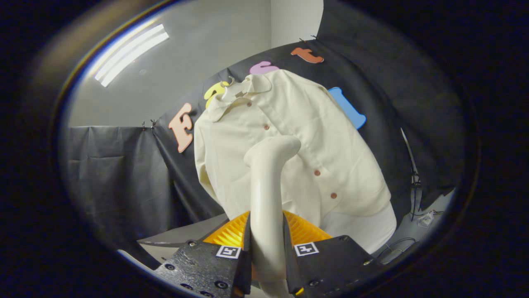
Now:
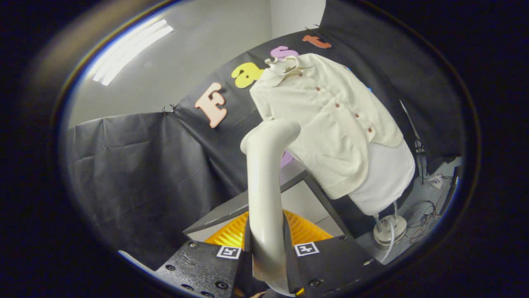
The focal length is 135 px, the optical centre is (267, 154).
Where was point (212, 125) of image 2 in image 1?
[179, 149]
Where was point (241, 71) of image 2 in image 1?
[214, 92]
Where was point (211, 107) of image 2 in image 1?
[180, 130]
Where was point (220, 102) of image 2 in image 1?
[188, 126]
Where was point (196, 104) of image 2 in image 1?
[170, 124]
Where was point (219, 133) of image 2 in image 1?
[185, 158]
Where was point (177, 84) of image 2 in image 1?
[164, 97]
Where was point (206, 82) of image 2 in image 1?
[183, 101]
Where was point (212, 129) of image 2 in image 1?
[179, 153]
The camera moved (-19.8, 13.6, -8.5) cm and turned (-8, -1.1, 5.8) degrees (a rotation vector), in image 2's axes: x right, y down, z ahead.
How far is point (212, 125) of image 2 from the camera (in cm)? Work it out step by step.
In image 1: (179, 149)
Lens distortion: too large to triangulate
Estimated depth ≈ 86.4 cm
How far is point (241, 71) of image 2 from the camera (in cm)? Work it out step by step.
In image 1: (214, 92)
Lens distortion: too large to triangulate
Estimated depth ≈ 81.5 cm
